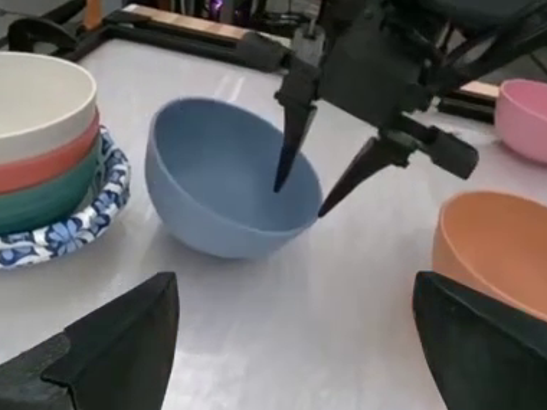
Which object has the greater depth, the spot at pixel (258, 320) or the spot at pixel (408, 271)?
spot at pixel (408, 271)
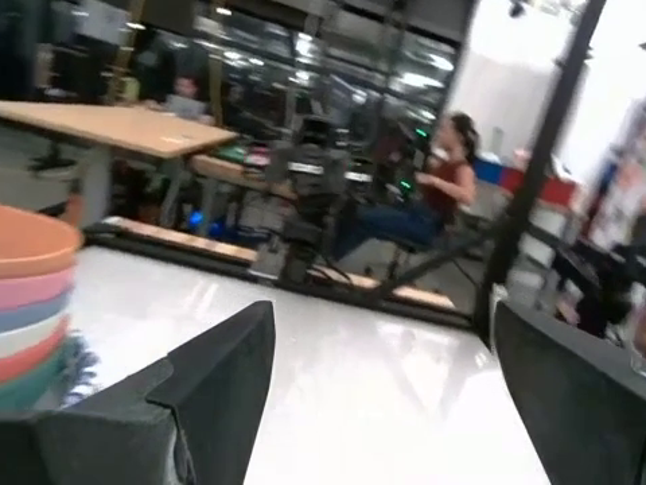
Which object has the greater depth, the spot at pixel (111, 127) or the spot at pixel (425, 47)?
spot at pixel (425, 47)
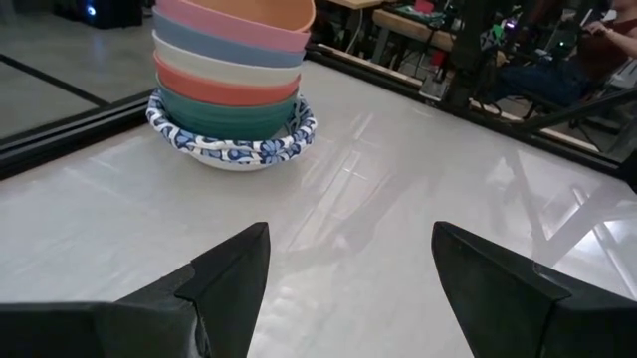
Which object has the greater depth, the spot at pixel (282, 306) or the spot at pixel (236, 313)?
spot at pixel (282, 306)
